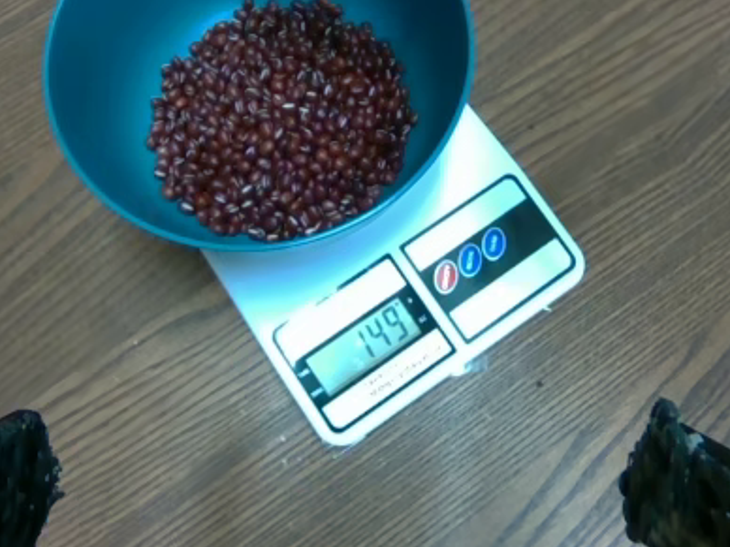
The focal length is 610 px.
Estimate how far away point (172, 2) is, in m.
0.292
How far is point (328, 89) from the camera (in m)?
0.276
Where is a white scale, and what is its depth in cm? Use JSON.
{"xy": [377, 305], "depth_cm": 29.1}
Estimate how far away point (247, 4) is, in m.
0.306
